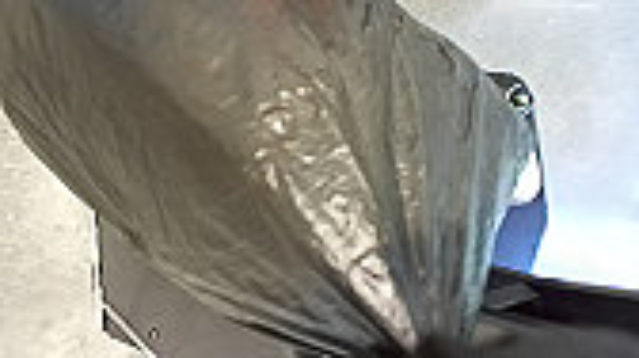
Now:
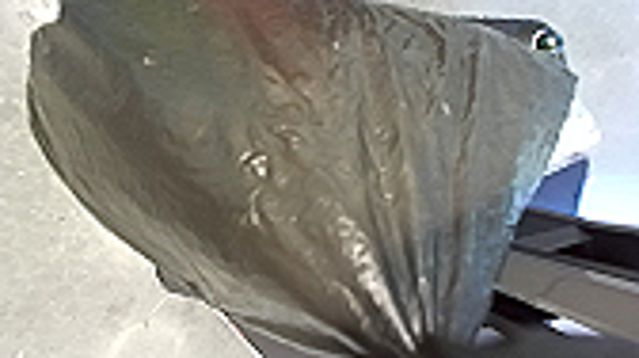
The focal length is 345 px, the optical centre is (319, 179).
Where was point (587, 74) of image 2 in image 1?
[552, 122]
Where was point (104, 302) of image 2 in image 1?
[36, 317]
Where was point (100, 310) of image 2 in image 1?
[31, 325]
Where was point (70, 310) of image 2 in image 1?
out of view
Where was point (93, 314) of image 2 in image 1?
[22, 329]
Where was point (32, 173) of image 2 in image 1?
out of view
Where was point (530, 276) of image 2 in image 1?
out of view
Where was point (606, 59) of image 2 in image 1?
[571, 111]
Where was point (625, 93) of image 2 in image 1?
[584, 144]
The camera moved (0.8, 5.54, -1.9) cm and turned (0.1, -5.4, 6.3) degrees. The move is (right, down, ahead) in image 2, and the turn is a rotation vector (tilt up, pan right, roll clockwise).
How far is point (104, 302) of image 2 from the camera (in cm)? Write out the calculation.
In image 1: (36, 317)
Lens distortion: small
Without the rotation = (36, 317) rotated by (-0.1, 5.4, -6.3) degrees = (102, 335)
Shift in y = 335 - 302 = 33 px
Pixels from centre = 335 - 179 = 156 px
Depth = (focal length * move down - pixels from centre * move ahead) / shift = (345 * 5.54 - 156 * (-1.9)) / 33 = (1911.3 - (-296.4)) / 33 = 2207.7 / 33 = 66.9 cm
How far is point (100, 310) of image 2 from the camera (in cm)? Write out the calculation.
In image 1: (31, 325)
Lens distortion: small
Without the rotation = (31, 325) rotated by (-0.1, 5.4, -6.3) degrees = (98, 343)
Shift in y = 343 - 310 = 33 px
Pixels from centre = 343 - 179 = 164 px
Depth = (focal length * move down - pixels from centre * move ahead) / shift = (345 * 5.54 - 164 * (-1.9)) / 33 = (1911.3 - (-311.6)) / 33 = 2222.9 / 33 = 67.4 cm
